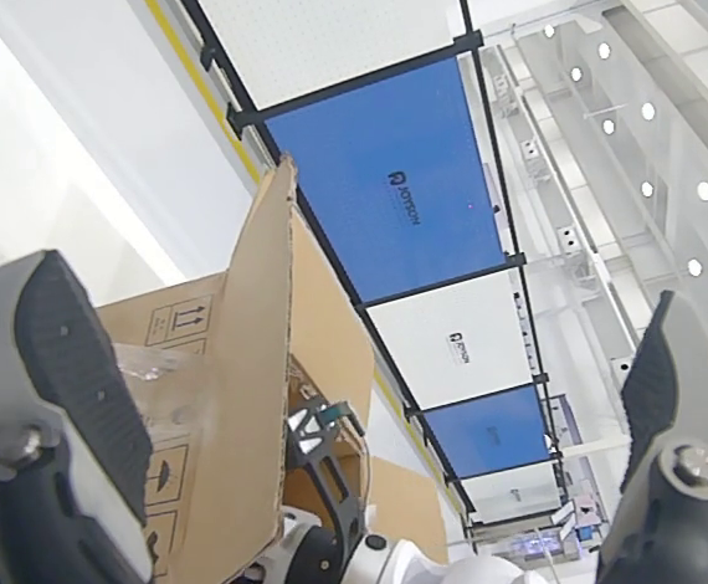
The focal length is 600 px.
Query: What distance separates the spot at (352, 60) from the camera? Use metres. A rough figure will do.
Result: The depth is 2.49 metres.
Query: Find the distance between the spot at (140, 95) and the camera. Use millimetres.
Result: It's roughly 1951 millimetres from the lens.
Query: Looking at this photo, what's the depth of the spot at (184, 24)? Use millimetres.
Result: The camera is 2404 millimetres from the spot at (184, 24).
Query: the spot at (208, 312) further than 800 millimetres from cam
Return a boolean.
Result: False
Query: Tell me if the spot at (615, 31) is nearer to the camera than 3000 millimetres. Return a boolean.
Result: False
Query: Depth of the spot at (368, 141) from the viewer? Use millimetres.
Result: That's 2781 millimetres.
